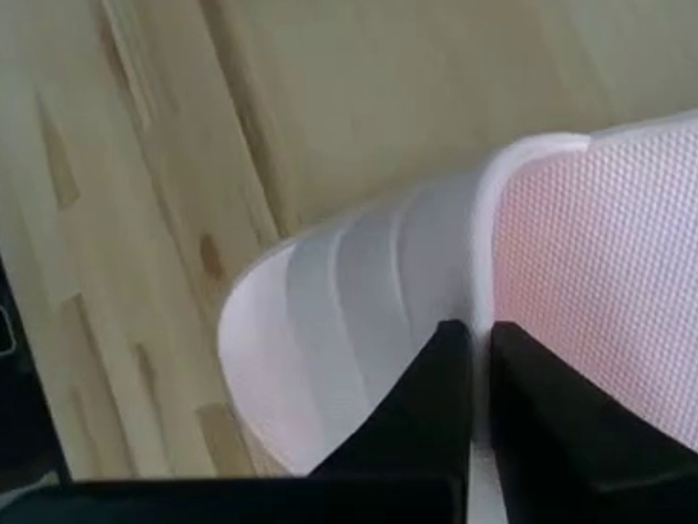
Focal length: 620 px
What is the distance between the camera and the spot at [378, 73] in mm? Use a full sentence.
The spot at [378, 73] sits 376 millimeters from the camera.
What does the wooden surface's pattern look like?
It has pale strips of wood joined together, with darker brown grain streaks and a knot.
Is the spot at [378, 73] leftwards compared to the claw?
Yes
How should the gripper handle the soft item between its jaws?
Hold it gently by the edge
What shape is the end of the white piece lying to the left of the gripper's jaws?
Rounded, like a tongue
